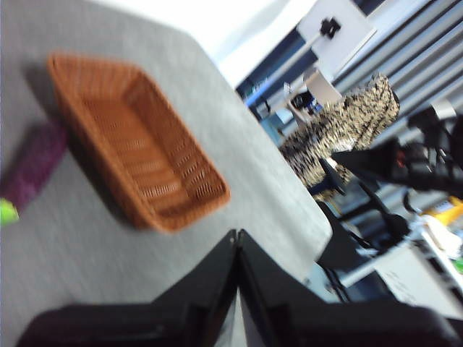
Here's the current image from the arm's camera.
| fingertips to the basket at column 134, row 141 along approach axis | 401 mm. |
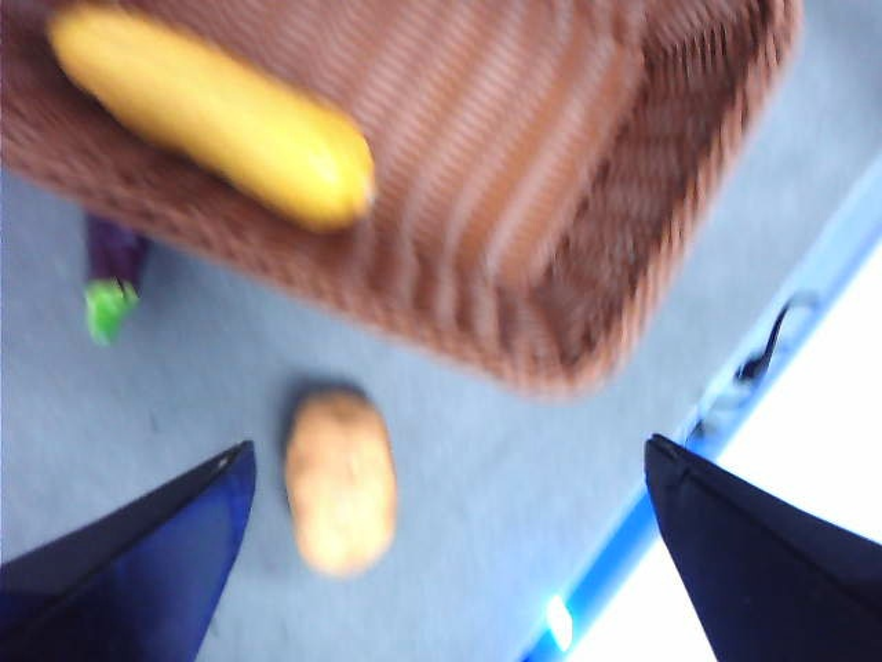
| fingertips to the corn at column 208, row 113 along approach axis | 170 mm. |
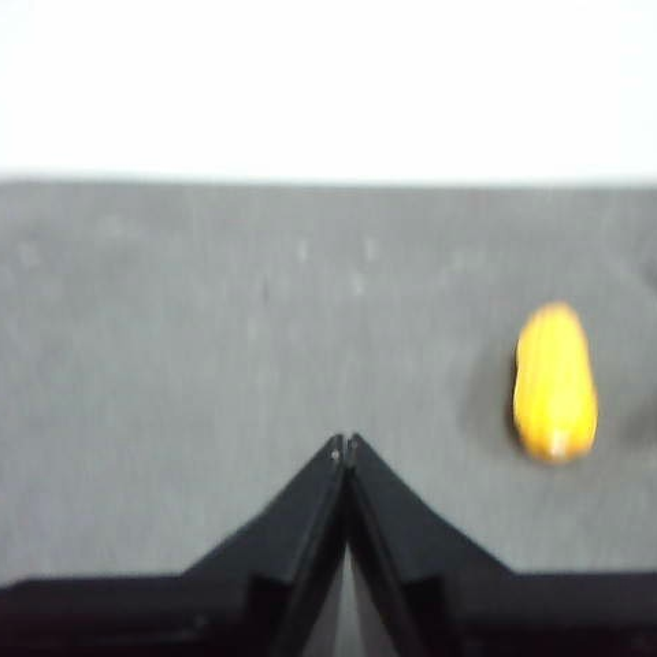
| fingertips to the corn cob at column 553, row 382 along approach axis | 196 mm. |
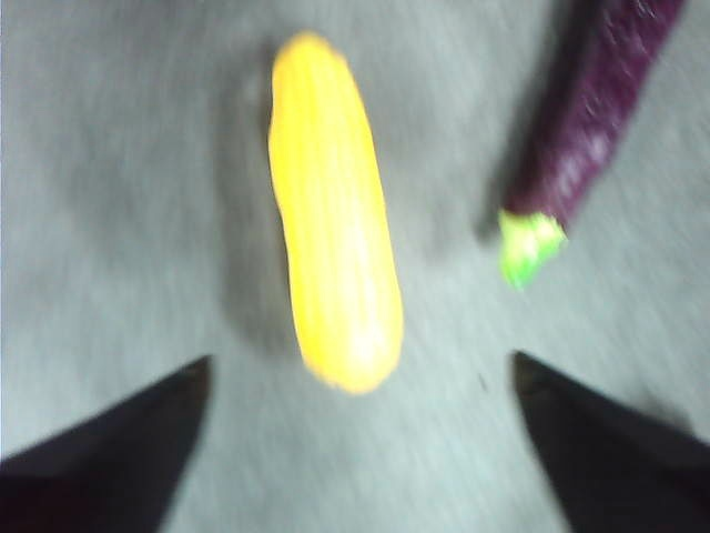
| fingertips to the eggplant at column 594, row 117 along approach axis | 105 mm. |
